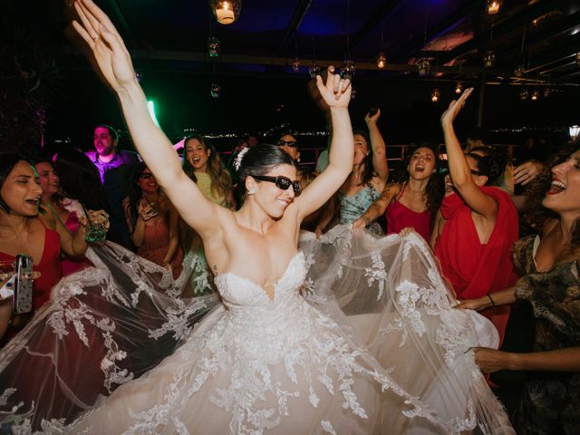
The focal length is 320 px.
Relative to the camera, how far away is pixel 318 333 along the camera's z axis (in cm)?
164

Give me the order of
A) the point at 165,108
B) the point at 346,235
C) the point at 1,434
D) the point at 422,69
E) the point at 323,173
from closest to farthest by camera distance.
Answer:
the point at 1,434, the point at 323,173, the point at 346,235, the point at 422,69, the point at 165,108

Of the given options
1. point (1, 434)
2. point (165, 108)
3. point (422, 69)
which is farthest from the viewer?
point (165, 108)

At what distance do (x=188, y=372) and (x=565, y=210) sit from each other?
2.03 metres

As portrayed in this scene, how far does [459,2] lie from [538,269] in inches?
279

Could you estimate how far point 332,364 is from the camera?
1.47 metres

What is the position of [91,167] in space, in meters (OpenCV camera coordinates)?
(-1.90, -0.48, 3.02)

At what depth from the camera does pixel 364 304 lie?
193 centimetres

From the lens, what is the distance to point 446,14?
7.13 metres

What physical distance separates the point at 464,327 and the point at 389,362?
425 mm

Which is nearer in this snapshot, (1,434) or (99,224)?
(1,434)

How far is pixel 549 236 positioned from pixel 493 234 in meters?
0.45

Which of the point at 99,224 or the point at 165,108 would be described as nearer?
the point at 99,224

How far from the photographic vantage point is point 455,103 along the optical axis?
2.25 meters

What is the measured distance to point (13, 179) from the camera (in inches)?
73.2

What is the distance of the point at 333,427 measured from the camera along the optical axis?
4.16 feet

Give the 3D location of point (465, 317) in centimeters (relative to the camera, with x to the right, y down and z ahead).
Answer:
(92, 53, 166)

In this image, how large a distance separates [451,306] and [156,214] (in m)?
2.77

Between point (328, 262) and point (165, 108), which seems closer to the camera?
point (328, 262)

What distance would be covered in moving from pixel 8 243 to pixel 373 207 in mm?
2820

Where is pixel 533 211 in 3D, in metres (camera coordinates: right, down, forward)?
(1.51, -0.04, 1.95)

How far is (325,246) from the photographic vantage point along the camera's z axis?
90.6 inches

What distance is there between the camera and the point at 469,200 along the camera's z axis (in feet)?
6.94
